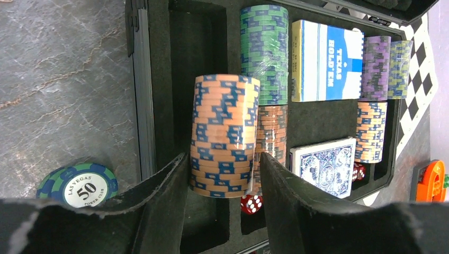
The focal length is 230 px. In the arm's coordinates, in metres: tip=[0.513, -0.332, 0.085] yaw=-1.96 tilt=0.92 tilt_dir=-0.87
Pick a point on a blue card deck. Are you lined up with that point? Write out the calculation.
Blue card deck: at (325, 166)
Going straight down, the gripper lands at: (225, 156)
Gap right in the image ≈ 0.119 m
Gap up in the image ≈ -0.026 m
Image right, in the arm's axes = (cos(yaw), sin(yaw)) = (cos(-1.96), sin(-1.96)) = (-0.379, -0.925)
Image up, in the arm's axes = (-sin(yaw), cos(yaw)) = (0.925, -0.379)
Move = gap right · image right + gap up · image up = 0.119 · (-0.379, -0.925) + (-0.026) · (0.925, -0.379) = (-0.069, -0.100) m
Target = tip + move = (0.513, -0.332) + (-0.069, -0.100) = (0.444, -0.432) m
Distance to move = √((-0.069)² + (-0.100)²) = 0.121 m
Lined up (within 0.02 m)? 0.121 ≥ 0.02, so no
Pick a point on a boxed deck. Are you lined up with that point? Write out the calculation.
Boxed deck: at (325, 61)
Going straight down, the gripper lands at: (225, 156)
Gap right in the image ≈ 0.105 m
Gap up in the image ≈ 0.071 m
Image right, in the arm's axes = (cos(yaw), sin(yaw)) = (cos(-1.96), sin(-1.96)) = (-0.379, -0.925)
Image up, in the arm's axes = (-sin(yaw), cos(yaw)) = (0.925, -0.379)
Move = gap right · image right + gap up · image up = 0.105 · (-0.379, -0.925) + 0.071 · (0.925, -0.379) = (0.026, -0.124) m
Target = tip + move = (0.513, -0.332) + (0.026, -0.124) = (0.539, -0.456) m
Distance to move = √(0.026² + (-0.124)²) = 0.127 m
Lined up (within 0.02 m)? 0.127 ≥ 0.02, so no
